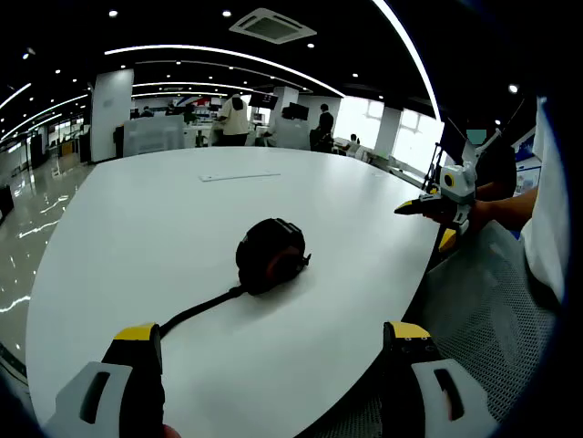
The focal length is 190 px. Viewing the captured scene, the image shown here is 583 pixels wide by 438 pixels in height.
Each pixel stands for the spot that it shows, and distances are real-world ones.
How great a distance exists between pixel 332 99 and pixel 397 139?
272.4 centimetres

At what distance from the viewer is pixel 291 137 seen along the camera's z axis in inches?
70.00

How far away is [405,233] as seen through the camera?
455 millimetres

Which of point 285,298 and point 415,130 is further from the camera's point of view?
point 415,130

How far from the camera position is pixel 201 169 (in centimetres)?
60.0

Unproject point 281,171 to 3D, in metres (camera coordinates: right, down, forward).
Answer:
(0.003, -0.225, 0.699)

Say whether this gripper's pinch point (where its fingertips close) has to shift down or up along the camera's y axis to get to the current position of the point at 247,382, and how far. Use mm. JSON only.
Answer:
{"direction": "down", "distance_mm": 83}

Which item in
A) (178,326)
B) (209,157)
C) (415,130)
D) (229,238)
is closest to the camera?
(178,326)

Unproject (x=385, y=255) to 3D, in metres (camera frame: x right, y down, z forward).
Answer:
(0.214, 0.048, 0.349)

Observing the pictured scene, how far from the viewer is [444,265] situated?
0.28 metres

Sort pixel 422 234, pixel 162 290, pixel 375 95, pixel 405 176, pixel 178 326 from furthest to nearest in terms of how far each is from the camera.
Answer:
pixel 375 95 → pixel 405 176 → pixel 422 234 → pixel 162 290 → pixel 178 326

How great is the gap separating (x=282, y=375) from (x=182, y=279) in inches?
6.67

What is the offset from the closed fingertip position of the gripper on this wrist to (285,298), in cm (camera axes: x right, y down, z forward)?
(0.3, 2.6, 11.8)

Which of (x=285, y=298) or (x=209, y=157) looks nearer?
(x=285, y=298)

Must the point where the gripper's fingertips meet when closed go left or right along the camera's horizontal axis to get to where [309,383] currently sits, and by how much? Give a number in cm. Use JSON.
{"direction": "right", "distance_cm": 2.5}

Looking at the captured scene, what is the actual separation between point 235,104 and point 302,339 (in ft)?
9.23

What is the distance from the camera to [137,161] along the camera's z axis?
2.079ft

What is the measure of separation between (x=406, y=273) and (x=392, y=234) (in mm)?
151

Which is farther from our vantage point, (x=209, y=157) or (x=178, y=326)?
(x=209, y=157)

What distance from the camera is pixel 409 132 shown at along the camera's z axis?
3775mm

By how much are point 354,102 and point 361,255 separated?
6.45 metres

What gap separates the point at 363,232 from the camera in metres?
0.41

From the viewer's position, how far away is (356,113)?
4.89 m

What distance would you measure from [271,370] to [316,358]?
4.9 cm

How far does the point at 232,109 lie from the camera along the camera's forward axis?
221.6 centimetres

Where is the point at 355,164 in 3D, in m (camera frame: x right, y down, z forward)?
(0.527, -0.466, 1.224)

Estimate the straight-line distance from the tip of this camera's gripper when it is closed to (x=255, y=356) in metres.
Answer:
0.09
